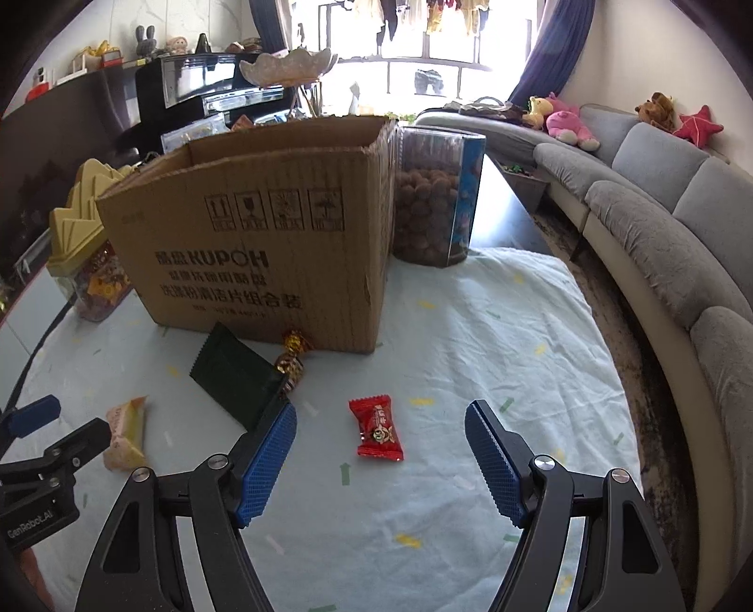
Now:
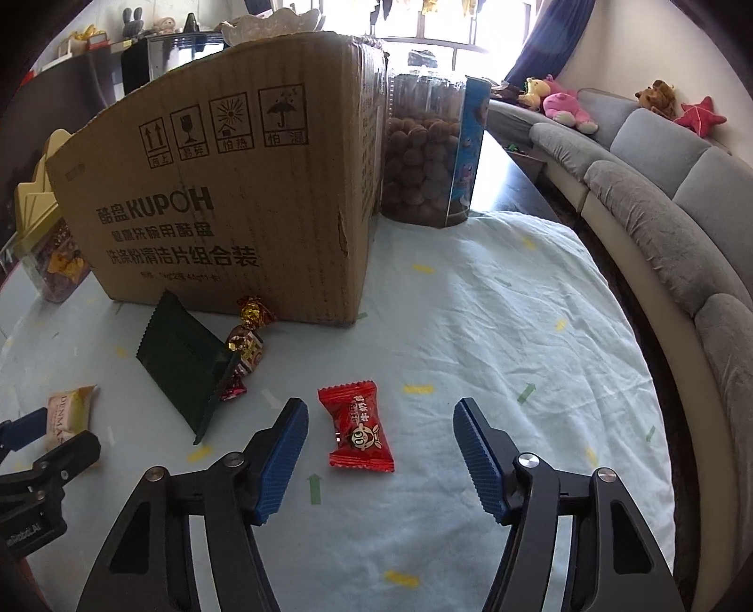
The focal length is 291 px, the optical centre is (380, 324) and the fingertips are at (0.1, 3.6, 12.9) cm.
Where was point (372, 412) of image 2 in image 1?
[388, 417]
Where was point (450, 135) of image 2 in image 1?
[450, 189]
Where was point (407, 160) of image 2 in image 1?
[414, 211]
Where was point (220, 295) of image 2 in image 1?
[266, 328]
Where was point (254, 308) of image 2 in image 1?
[296, 339]
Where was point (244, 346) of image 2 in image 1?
[290, 369]
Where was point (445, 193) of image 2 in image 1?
[447, 239]
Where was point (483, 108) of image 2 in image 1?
[478, 163]
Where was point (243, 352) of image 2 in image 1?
[289, 373]
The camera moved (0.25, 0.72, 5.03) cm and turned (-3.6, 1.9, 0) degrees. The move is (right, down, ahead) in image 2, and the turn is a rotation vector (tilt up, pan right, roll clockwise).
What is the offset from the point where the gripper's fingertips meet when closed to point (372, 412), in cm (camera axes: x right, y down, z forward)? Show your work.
Match in image 1: (388, 417)
Lens distortion: too large to triangulate
Depth by eye ≈ 12.2 cm
Right of the camera = (x - centre x) * depth / focal length = (372 - 380) * 12.2 / 291 = -0.3 cm
Down from the camera = (y - centre y) * depth / focal length = (412 - 324) * 12.2 / 291 = 3.7 cm
From the fingertips = (right, down, depth) - fingertips = (-0.3, 3.7, 12.2) - (0.1, 3.6, 12.9) = (-0.4, 0.1, -0.7) cm
Would closing now pinch that exact spot? yes
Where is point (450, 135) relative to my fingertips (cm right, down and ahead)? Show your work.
Match in image 1: (450, 189)
Lens distortion: too large to triangulate
Depth by eye ≈ 18.4 cm
Right of the camera ≈ 5.3 cm
Down from the camera ≈ -14.4 cm
From the fingertips = (right, down, depth) - fingertips = (5.3, -14.4, 18.4) - (0.1, 3.6, 12.9) = (5.2, -18.0, 5.5) cm
Would closing now pinch that exact spot? no
